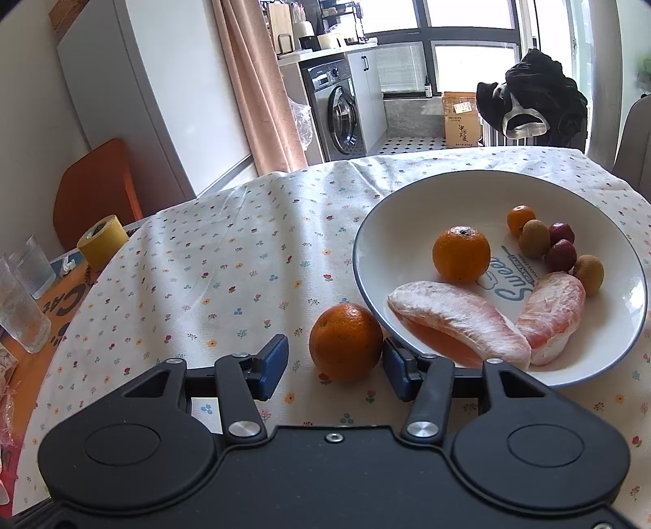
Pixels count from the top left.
### Suppose a lens blur is added that grows stronger with distance from the camera. Which of the large orange at (x=346, y=335) or the yellow tape roll would be less blurred?
the large orange

### Someone behind the camera is looking at the yellow tape roll. Which way should they turn their head to see the large orange at (x=346, y=335), left or right?
right

### Seen from the camera, does reaching the yellow tape roll from its left put the hand between the large orange at (x=346, y=335) and the yellow tape roll?
no

